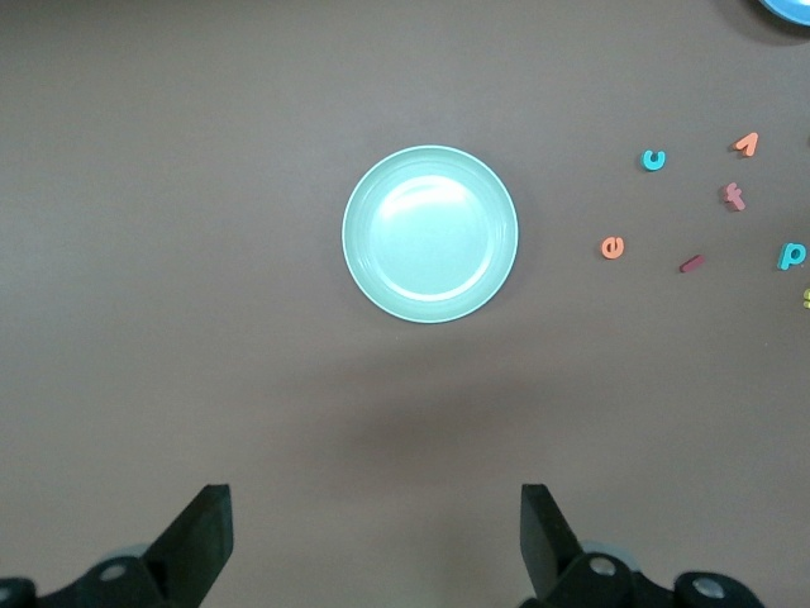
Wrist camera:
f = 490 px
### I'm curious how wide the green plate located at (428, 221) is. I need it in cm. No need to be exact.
Approx. 19cm.

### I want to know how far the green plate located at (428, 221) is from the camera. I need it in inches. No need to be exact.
Approx. 22in.

